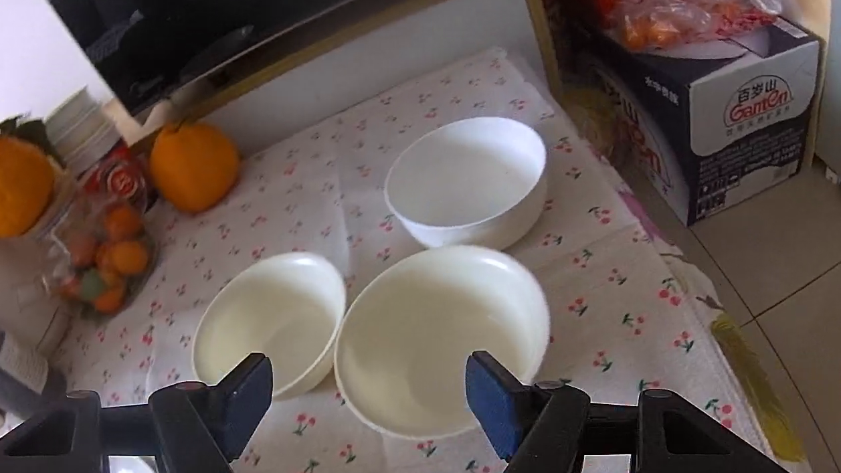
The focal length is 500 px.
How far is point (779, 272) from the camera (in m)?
0.50
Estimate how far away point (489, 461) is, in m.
0.24
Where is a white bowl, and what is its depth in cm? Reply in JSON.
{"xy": [410, 331], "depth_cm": 29.8}
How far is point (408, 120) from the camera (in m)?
0.49
